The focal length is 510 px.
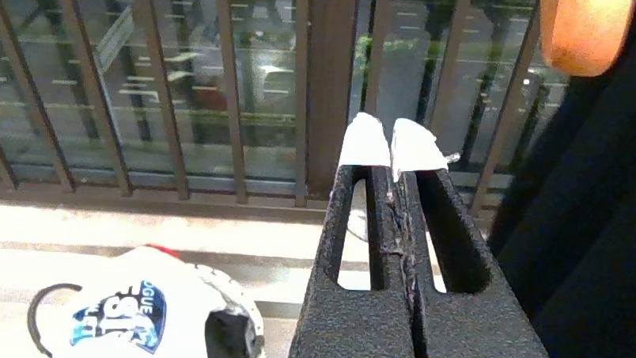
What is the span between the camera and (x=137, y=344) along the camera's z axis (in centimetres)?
78.7

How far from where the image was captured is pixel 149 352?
0.79 m

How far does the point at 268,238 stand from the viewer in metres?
1.19

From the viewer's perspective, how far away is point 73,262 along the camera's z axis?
4.323ft

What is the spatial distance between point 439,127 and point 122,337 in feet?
2.32

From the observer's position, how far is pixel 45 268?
1308mm

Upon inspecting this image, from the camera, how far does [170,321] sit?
815 millimetres

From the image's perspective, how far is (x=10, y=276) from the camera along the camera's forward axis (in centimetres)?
131.5

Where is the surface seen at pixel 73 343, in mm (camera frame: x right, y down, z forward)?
(-352, 236, 772)

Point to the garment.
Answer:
(132,341)

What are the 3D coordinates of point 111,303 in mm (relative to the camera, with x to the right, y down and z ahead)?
(-311, 187, 803)

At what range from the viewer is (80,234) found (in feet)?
3.93
